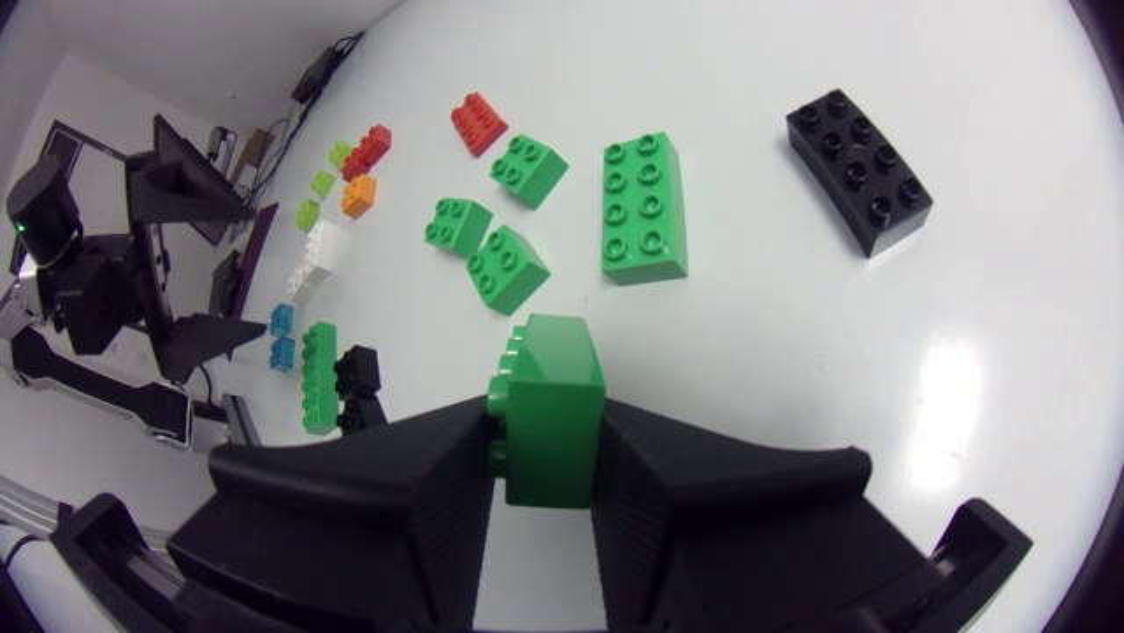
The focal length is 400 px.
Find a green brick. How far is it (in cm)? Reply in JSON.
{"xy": [548, 396], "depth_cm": 7.9}
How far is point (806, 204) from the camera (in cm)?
13.3
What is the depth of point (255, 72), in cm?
109.4
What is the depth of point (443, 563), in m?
0.052
